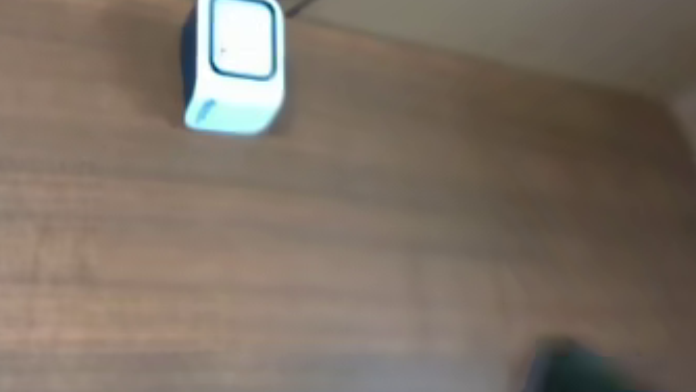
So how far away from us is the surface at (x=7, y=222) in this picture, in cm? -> 50.5 cm
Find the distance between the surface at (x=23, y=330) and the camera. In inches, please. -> 18.9 in
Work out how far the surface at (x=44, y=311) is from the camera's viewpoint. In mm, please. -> 494 mm
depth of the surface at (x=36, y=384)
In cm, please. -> 47.1 cm
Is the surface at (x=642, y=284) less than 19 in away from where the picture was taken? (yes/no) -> No
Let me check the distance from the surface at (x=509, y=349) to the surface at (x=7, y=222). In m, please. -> 0.495 m
